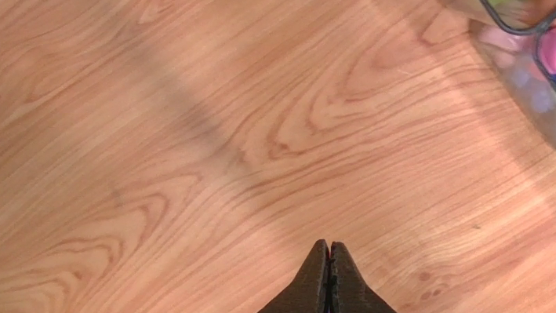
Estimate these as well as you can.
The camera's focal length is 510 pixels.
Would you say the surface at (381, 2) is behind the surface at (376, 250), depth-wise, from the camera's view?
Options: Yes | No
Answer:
No
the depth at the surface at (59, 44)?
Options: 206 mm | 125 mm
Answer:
206 mm
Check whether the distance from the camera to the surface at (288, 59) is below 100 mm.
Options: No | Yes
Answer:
No
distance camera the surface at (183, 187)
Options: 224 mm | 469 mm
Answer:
224 mm
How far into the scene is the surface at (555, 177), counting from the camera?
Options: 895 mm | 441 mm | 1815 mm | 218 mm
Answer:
218 mm
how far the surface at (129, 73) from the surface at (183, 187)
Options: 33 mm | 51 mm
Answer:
51 mm
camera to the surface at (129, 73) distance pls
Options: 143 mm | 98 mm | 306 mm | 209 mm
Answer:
209 mm
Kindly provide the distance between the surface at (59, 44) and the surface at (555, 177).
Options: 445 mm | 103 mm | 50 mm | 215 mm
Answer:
215 mm
